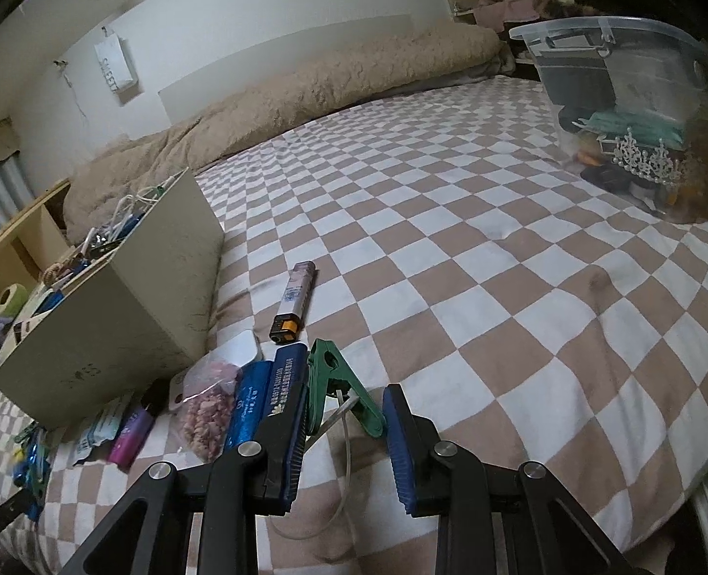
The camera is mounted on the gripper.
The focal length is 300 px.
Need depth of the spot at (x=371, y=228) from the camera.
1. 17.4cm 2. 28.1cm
2. 28.1cm
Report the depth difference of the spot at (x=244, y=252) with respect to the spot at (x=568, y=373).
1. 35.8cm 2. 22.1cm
2. 22.1cm
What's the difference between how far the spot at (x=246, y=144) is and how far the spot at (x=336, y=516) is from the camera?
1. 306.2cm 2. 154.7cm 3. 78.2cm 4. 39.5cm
3. 78.2cm
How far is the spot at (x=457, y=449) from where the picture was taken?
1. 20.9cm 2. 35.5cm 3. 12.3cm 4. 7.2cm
4. 7.2cm
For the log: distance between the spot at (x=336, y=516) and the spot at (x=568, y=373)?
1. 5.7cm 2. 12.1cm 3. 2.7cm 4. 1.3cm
2. 12.1cm
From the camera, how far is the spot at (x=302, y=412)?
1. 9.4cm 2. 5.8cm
1. 9.4cm
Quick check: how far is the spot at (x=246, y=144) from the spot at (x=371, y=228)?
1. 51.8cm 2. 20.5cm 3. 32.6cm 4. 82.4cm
4. 82.4cm
